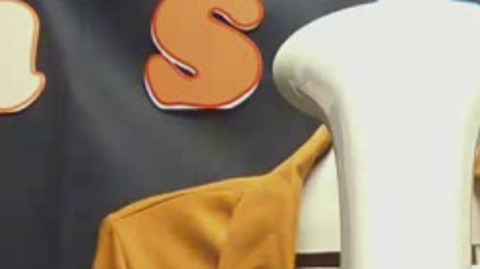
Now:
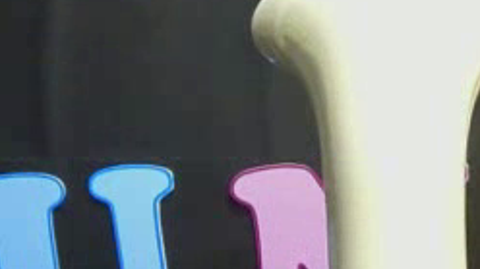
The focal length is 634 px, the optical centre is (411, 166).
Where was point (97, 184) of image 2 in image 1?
out of view
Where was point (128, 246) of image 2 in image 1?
out of view
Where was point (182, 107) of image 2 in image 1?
out of view
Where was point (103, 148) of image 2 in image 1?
out of view
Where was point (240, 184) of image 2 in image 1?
out of view
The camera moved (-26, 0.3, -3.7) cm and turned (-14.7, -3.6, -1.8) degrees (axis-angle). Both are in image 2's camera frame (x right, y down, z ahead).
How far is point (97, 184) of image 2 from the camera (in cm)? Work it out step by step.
Match in image 1: out of view, so can't triangulate
Estimated depth ~ 83.6 cm
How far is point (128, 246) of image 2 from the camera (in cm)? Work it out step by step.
Match in image 1: out of view, so can't triangulate
Estimated depth ~ 85.0 cm
